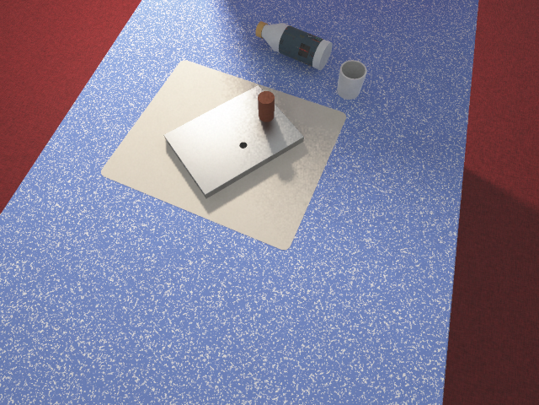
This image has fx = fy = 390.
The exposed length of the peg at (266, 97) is 5 cm.
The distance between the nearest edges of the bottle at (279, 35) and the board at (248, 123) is 9 cm.
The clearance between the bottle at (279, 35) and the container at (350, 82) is 5 cm.
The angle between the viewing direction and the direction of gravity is 26°.
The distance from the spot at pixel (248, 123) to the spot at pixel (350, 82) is 20 cm.
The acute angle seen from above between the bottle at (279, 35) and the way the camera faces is 59°.
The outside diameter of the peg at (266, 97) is 3 cm.
